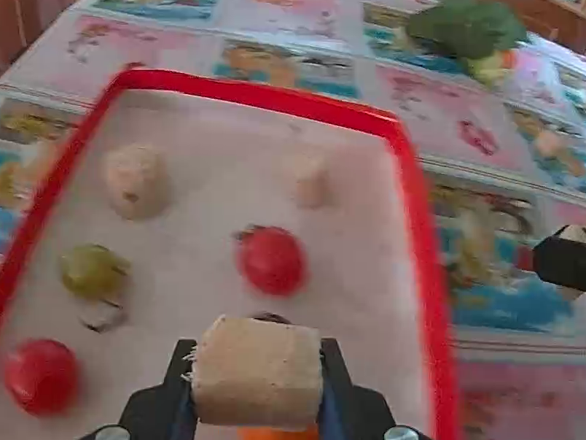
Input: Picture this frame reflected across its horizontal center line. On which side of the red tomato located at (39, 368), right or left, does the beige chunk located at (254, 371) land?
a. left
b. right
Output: b
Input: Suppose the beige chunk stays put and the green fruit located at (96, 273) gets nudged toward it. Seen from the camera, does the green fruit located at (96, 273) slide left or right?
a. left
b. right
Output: b
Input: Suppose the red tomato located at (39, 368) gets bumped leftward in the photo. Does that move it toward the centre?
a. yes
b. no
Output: b
